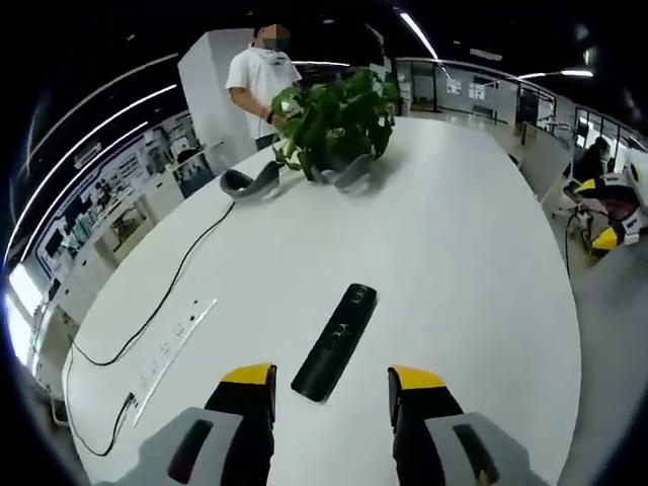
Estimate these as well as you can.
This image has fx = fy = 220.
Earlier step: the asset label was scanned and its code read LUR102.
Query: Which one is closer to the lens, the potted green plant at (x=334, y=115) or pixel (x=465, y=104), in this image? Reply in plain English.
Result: The potted green plant at (x=334, y=115) is closer.
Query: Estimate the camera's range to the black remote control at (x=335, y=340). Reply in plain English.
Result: I'd say 22.3 centimetres.
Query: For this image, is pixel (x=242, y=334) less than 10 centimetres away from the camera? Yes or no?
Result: No.
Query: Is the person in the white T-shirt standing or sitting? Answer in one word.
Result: Standing
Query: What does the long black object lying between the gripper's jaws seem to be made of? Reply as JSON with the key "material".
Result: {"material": "plastic"}
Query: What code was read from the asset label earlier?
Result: The asset label's code was LUR102.
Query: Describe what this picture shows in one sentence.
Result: A wide-angle view from a gripper shows a white table with a long black object, a white power strip with a cord and a leafy green plant, while a person in a white T-shirt is at the far side.
